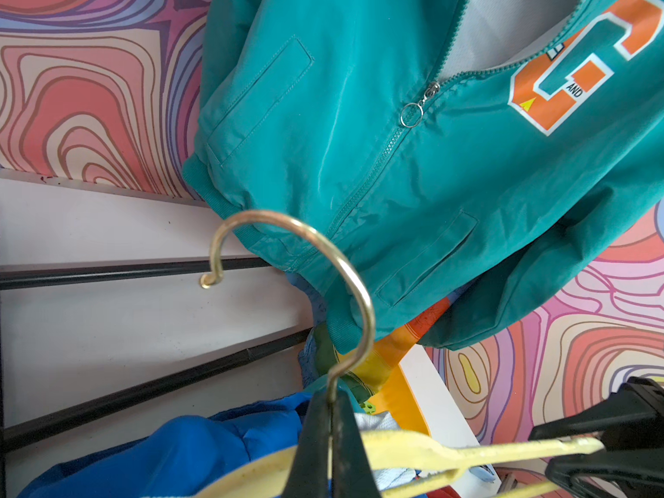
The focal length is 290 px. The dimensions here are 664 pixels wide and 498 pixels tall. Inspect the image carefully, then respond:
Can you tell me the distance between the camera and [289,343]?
1.651 feet

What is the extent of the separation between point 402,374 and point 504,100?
0.463 metres

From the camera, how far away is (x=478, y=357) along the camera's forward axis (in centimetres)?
74.8

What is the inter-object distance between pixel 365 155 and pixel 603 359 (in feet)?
2.145

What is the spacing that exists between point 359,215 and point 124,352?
13.20 inches

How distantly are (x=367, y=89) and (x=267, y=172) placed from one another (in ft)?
0.384

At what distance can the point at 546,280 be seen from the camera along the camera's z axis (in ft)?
0.824

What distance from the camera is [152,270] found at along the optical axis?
0.423 metres

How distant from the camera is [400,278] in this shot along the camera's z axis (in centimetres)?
29.2

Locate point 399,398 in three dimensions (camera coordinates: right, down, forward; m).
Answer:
(0.130, 0.268, 0.560)

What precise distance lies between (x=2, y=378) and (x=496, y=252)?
1.554 ft

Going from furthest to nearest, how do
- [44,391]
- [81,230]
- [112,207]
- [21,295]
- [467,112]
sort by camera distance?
[112,207], [81,230], [21,295], [44,391], [467,112]

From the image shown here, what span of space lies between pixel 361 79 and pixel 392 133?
5.6cm

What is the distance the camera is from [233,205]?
0.305 meters

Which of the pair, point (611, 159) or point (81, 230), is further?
point (81, 230)

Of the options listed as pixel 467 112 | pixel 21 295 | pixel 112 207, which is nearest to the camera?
pixel 467 112

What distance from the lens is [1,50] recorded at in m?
0.336

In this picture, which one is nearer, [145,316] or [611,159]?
[611,159]

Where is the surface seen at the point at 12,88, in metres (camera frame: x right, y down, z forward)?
(-0.414, -0.195, 0.362)

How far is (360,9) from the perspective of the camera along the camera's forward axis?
0.728 ft

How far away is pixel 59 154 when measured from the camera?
44.0 cm

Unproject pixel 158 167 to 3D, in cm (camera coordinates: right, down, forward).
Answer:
(-32.6, -14.3, 53.3)
